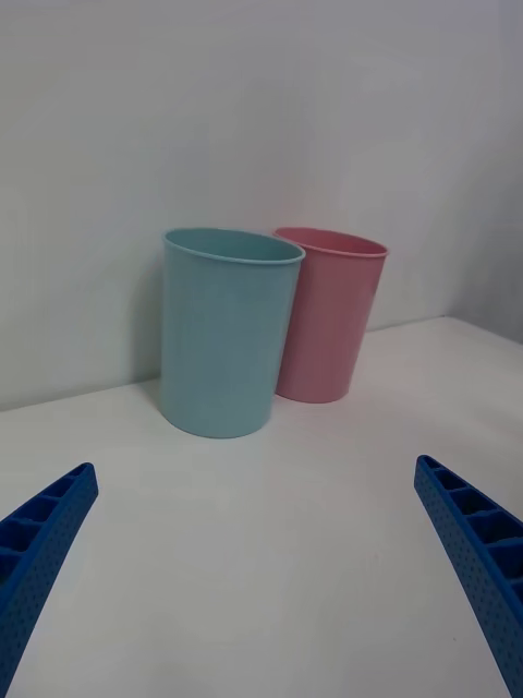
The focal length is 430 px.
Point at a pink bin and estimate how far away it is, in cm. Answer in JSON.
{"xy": [327, 312], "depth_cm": 55.6}
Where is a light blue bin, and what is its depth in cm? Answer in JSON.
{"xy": [228, 327], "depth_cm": 44.7}
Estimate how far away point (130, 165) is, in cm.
48.8
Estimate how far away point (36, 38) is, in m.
0.399
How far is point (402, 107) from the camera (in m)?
0.703
